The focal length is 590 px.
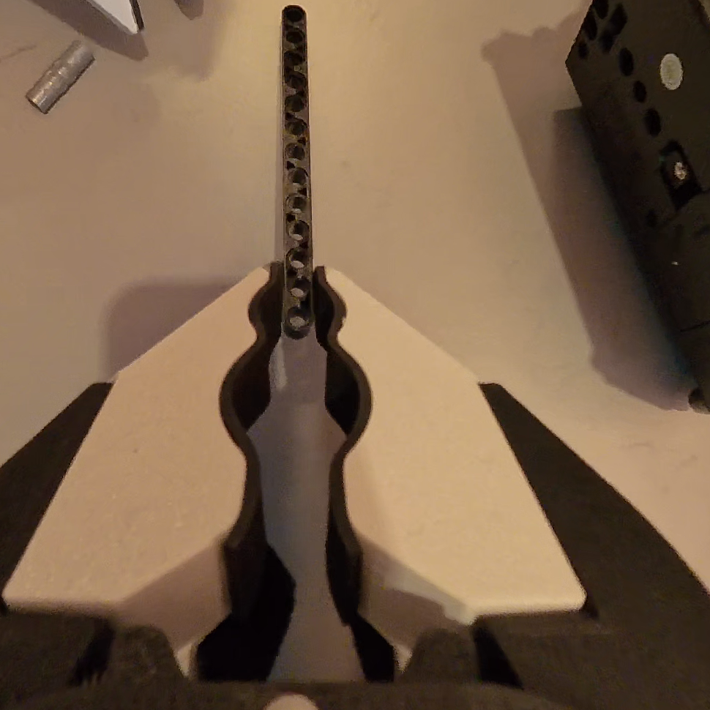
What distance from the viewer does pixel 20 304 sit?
16.4cm

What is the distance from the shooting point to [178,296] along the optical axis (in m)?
0.17

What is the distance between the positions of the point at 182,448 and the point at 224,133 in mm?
125

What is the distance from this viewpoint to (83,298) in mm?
166

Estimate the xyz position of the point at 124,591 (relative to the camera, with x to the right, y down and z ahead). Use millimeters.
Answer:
(-26, 25, 63)

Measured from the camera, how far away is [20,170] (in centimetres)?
16.8

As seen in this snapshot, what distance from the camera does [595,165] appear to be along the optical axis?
181 millimetres

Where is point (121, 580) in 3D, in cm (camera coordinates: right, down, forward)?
(-2.6, 2.5, 6.4)

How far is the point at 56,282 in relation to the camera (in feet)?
0.54

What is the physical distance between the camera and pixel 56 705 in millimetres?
50

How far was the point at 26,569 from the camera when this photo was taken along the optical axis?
64 millimetres

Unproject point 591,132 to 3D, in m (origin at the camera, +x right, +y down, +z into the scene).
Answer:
(0.069, -0.068, 0.182)

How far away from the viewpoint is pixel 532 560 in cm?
7.2
